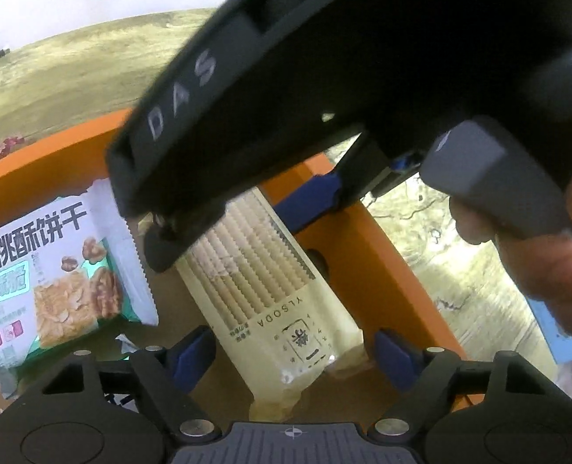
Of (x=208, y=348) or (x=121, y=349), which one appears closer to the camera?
(x=208, y=348)

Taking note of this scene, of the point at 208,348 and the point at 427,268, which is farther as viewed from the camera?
the point at 427,268

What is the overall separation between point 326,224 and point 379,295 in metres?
0.048

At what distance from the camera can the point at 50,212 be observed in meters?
0.142

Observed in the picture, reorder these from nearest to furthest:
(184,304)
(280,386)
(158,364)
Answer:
1. (158,364)
2. (280,386)
3. (184,304)

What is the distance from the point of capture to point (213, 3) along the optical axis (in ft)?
1.191

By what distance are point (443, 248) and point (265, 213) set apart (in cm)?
17.2

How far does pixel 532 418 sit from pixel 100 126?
0.218m

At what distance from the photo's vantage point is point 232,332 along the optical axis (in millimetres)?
125

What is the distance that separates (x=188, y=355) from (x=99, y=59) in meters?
0.311

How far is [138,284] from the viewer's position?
14.1 centimetres

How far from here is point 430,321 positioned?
0.150 metres

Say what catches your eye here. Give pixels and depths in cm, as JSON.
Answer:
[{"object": "cream cracker pack", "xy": [276, 300], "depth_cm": 13.0}, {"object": "orange box", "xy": [30, 160], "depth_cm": 13.8}]

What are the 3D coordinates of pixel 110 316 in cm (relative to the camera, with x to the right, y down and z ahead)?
(-8.0, 3.7, 13.1)

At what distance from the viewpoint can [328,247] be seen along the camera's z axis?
7.26 inches

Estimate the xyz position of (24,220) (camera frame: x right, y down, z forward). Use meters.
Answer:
(-0.140, -0.009, 0.136)

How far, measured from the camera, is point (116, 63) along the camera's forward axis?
26.4 centimetres

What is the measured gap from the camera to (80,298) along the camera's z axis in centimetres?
12.9
